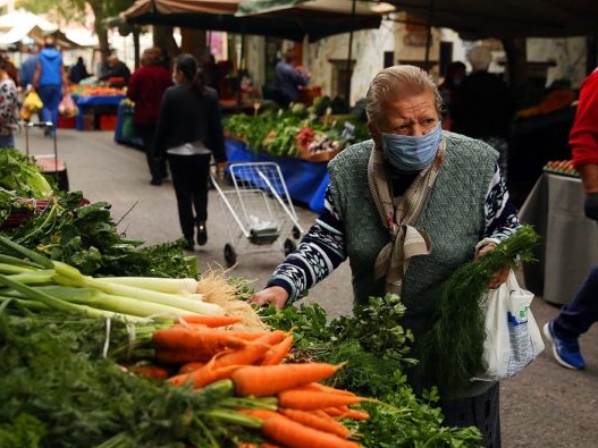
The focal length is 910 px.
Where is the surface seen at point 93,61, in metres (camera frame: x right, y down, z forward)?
(-11.12, -8.79, 49.30)

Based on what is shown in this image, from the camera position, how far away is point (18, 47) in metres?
36.6

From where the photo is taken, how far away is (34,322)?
2.16 metres

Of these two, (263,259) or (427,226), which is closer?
(427,226)

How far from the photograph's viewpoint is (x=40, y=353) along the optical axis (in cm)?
199

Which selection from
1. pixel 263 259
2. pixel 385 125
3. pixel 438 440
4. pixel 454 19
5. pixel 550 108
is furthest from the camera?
pixel 454 19

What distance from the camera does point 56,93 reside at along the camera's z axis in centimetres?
2171

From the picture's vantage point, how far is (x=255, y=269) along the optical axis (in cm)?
894

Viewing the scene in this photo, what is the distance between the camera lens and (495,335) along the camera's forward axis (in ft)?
10.5

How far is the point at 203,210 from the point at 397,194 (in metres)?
6.56

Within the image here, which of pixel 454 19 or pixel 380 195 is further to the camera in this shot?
pixel 454 19

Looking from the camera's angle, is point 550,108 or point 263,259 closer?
point 263,259

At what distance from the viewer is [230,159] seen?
15.3 meters

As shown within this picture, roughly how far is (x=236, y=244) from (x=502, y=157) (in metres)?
3.52

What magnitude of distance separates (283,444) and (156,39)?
23959 millimetres

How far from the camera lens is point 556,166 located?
25.5ft

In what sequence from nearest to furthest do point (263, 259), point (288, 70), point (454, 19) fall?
point (263, 259) < point (454, 19) < point (288, 70)

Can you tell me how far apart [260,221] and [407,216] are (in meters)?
5.99

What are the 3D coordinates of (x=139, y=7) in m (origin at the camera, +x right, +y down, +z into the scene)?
(-2.75, -3.72, 15.64)

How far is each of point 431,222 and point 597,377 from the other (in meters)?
3.36

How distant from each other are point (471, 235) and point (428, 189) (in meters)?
0.25

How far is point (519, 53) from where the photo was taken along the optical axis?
14.2m

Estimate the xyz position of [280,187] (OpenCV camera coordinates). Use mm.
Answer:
(-253, -506, 12651)
